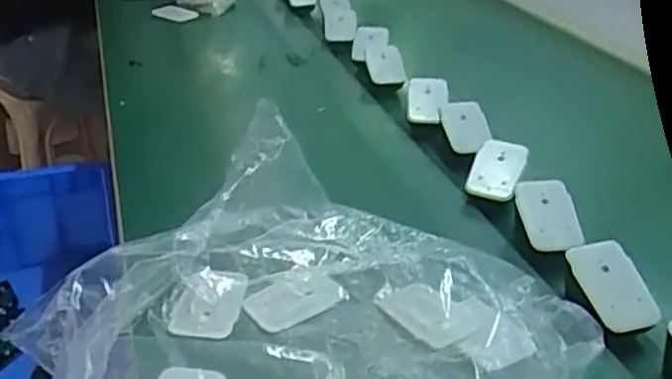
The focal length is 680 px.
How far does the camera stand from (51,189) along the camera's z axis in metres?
0.830

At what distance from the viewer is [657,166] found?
1.753 metres

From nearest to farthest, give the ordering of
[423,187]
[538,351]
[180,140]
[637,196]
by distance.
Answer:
1. [538,351]
2. [423,187]
3. [180,140]
4. [637,196]

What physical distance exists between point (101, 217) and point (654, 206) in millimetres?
1482

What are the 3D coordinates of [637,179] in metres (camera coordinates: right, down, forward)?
(0.789, -0.027, 1.783)

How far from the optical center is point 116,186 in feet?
3.057

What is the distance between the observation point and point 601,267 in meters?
0.464

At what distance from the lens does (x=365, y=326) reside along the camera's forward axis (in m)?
0.444

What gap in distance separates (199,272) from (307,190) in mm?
119

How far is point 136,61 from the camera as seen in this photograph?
77.4cm

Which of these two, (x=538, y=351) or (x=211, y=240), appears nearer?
(x=538, y=351)

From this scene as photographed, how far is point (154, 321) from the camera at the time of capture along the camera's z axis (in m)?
0.463

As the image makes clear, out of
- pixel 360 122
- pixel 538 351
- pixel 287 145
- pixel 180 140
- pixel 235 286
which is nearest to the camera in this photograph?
pixel 538 351

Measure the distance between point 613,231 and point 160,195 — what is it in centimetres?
138.7

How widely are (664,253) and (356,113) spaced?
1384 mm

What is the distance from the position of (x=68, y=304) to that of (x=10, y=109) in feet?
3.372

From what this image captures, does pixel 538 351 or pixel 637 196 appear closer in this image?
pixel 538 351

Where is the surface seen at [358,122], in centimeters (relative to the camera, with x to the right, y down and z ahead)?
(2.6, -7.9, 80.3)

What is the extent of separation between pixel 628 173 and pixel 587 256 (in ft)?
4.736

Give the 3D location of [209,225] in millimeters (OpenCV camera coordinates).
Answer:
(-89, 26, 481)

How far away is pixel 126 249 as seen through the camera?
48.0 cm

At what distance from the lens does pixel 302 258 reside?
47.9 cm

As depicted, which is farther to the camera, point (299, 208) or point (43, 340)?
point (299, 208)
